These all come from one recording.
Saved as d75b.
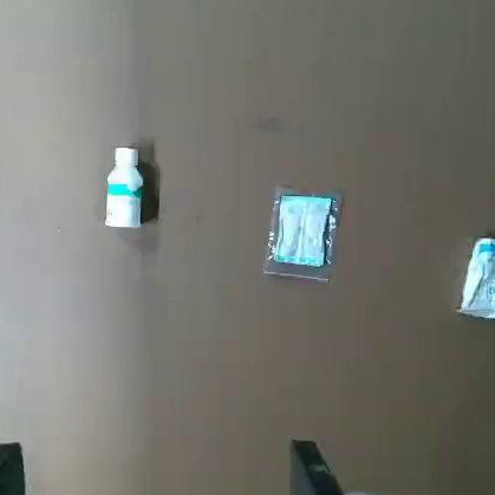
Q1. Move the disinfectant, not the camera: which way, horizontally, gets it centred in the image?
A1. right

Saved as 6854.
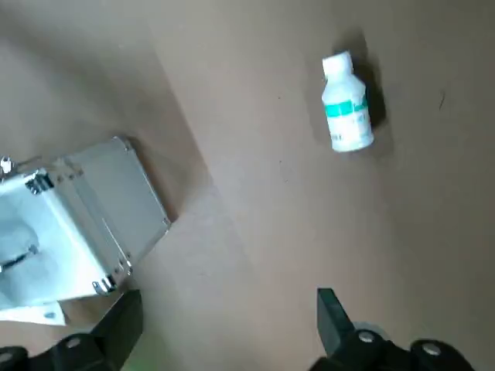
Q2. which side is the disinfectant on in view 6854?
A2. right

